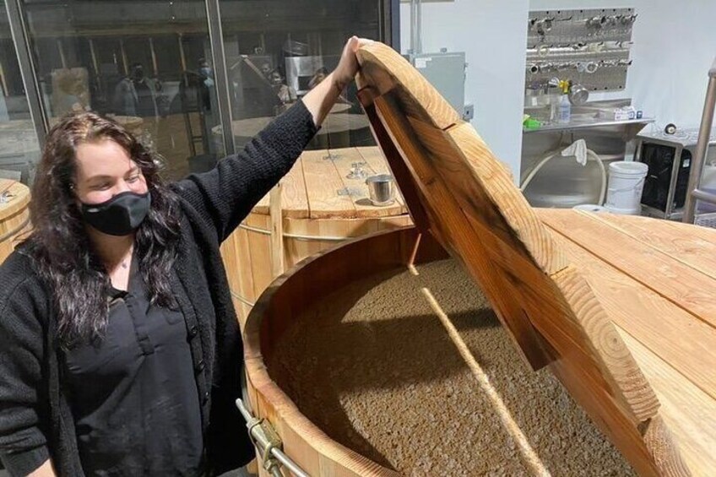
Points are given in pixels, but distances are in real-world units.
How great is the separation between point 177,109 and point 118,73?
44cm

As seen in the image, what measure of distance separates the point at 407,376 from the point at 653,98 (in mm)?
5487

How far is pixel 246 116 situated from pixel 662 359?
329 centimetres

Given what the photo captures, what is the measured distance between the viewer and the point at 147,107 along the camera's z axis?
12.0ft

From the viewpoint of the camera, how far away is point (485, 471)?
847 millimetres

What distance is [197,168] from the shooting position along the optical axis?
3869 mm

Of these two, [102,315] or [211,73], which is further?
[211,73]

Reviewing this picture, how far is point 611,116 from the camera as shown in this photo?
5.13 m

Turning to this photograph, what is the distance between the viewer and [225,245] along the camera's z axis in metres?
2.43

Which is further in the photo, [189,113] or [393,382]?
[189,113]

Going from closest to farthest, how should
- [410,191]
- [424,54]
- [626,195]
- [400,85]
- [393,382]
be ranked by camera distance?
[400,85] → [393,382] → [410,191] → [424,54] → [626,195]

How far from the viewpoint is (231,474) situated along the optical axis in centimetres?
238

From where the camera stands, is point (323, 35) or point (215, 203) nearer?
point (215, 203)

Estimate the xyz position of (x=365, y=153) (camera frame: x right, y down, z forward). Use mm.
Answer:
(43, -507, 3105)

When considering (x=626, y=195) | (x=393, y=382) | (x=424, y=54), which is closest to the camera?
(x=393, y=382)

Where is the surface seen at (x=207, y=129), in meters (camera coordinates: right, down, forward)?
(-1.09, -0.79, 3.78)

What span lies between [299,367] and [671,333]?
0.75 meters

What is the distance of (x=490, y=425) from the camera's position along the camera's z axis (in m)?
0.95

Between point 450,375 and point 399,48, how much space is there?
290 cm

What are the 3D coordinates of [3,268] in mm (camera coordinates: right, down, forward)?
(-796, 68, 1174)

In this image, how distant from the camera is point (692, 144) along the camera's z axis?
4746 millimetres

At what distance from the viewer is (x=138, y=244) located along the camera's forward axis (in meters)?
1.28

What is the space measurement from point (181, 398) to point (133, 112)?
2.91m
